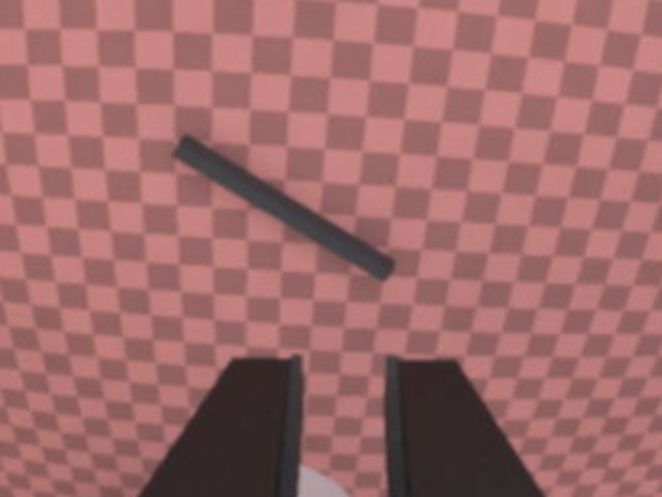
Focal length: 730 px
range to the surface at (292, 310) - 8.6 inches
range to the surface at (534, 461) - 10.3 inches
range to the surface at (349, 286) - 8.4 inches
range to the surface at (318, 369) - 9.2 inches
